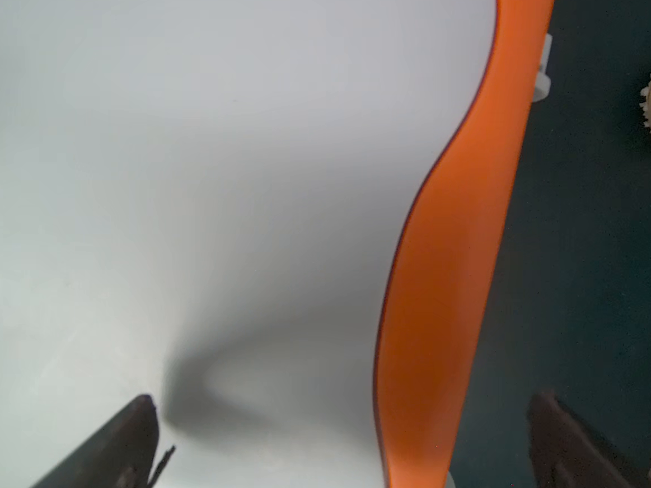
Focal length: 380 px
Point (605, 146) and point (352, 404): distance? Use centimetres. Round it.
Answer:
23 cm
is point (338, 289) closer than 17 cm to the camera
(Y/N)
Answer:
Y
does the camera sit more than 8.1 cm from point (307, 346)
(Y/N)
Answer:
Y
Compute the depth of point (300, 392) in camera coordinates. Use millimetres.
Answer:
108 mm
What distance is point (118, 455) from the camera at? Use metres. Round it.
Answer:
0.09 m
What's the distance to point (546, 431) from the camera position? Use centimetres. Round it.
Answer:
9 cm
